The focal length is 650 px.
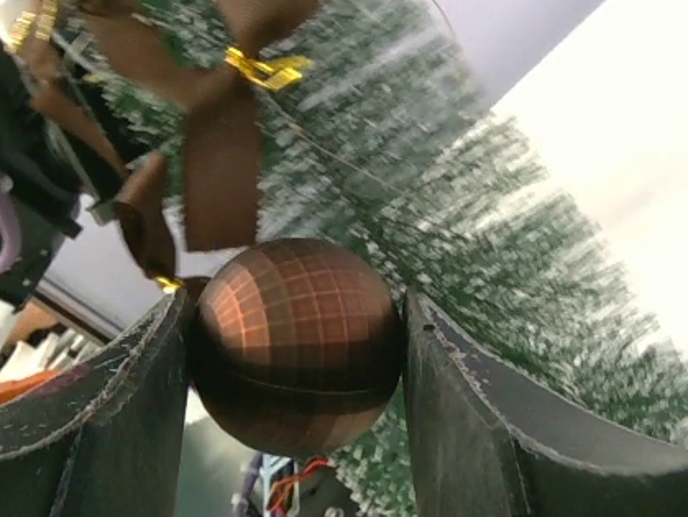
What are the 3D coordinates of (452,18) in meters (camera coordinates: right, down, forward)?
(0.114, -0.253, 0.669)

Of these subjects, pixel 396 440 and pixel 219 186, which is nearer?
pixel 219 186

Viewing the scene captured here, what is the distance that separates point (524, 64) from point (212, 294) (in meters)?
0.649

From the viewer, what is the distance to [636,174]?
437 millimetres

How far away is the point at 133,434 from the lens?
0.284 feet

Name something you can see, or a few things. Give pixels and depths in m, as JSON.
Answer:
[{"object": "brown bow", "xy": [233, 66], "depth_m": 0.148}, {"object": "brown ball ornament", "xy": [294, 343], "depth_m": 0.123}]

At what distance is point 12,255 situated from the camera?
346 mm

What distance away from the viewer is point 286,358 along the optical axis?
123mm

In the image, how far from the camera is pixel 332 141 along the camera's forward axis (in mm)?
205

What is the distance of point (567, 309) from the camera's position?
0.218 metres

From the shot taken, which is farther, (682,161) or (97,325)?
(97,325)

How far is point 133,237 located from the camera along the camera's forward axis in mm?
185

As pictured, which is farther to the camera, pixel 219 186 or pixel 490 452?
pixel 219 186

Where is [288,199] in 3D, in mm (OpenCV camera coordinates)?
(-18, -19, 210)

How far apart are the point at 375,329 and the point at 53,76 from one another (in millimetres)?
123

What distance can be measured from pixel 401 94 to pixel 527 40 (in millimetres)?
548

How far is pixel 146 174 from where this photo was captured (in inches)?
6.93

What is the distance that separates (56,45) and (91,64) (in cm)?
1.2
